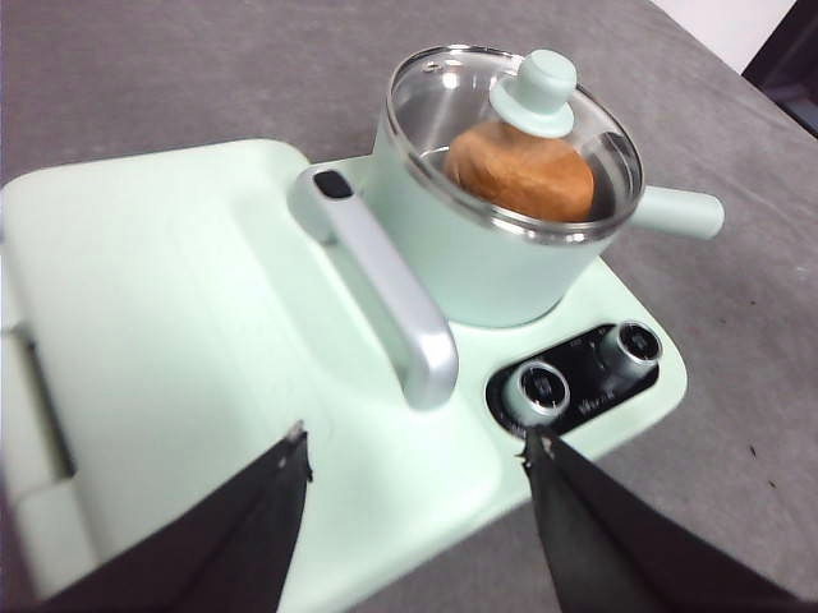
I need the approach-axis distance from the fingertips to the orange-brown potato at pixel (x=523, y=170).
23.1 centimeters
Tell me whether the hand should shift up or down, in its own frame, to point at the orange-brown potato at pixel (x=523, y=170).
up
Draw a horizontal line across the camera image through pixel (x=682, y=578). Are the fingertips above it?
yes
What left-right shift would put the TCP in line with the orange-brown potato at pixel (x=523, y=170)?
5.8 centimeters to the right
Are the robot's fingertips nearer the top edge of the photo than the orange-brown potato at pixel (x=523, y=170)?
no
